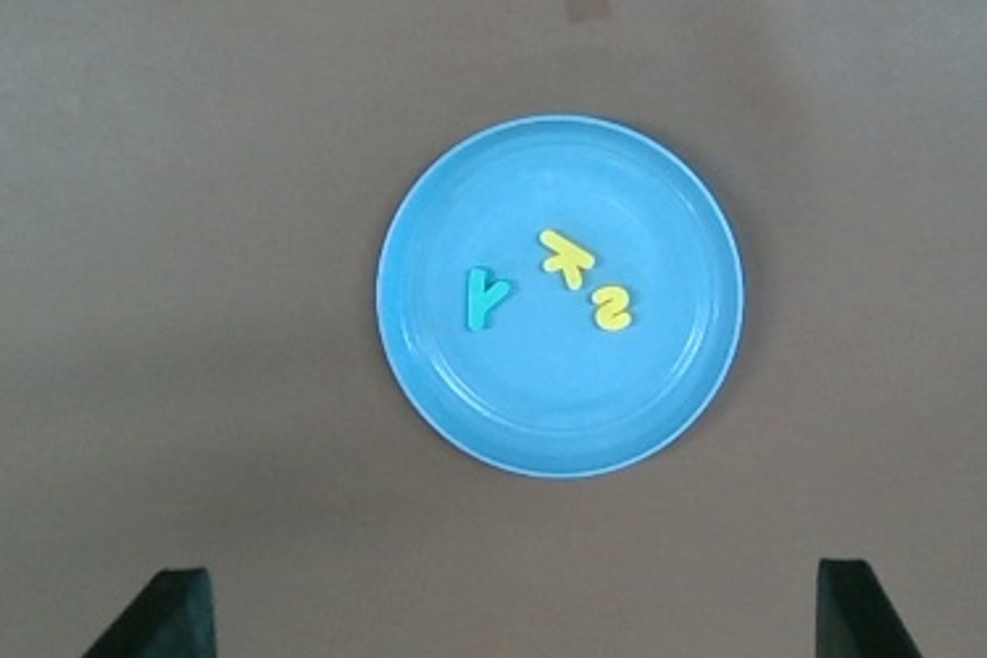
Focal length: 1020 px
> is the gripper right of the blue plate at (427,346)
Yep.
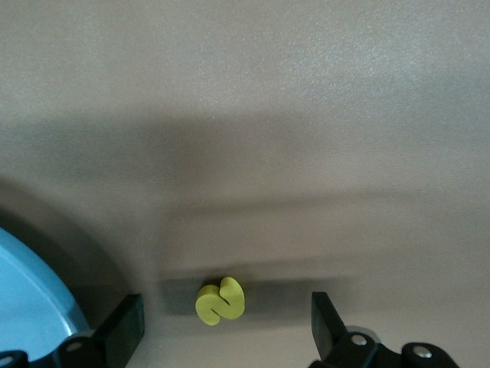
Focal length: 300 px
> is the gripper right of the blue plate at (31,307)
Yep.
